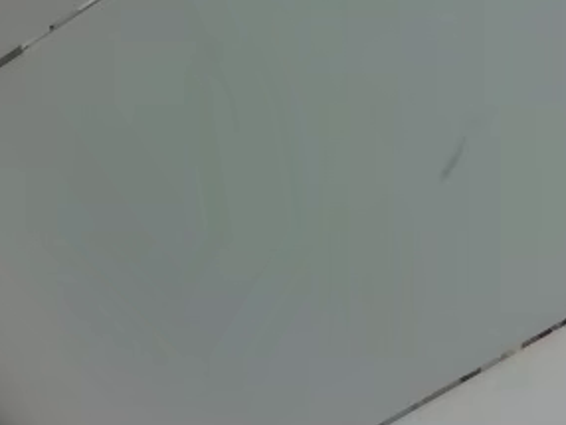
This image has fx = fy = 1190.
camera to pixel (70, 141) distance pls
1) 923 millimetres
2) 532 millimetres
1

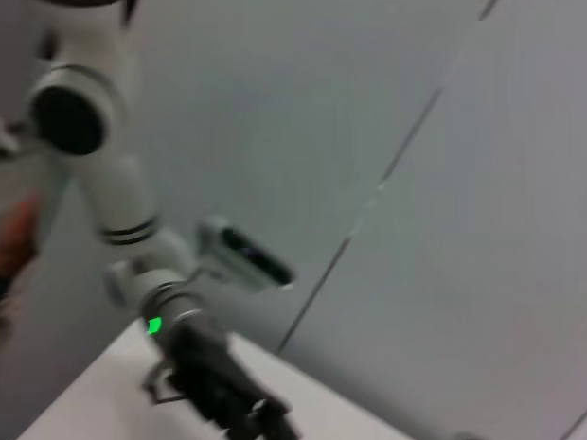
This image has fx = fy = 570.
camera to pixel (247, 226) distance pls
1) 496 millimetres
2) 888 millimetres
2

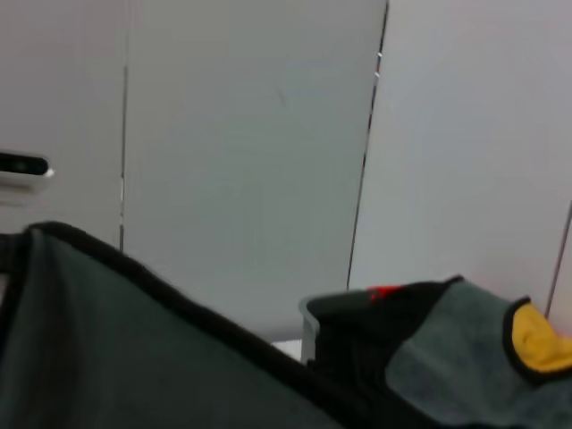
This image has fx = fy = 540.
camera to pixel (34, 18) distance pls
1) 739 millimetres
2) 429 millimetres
1

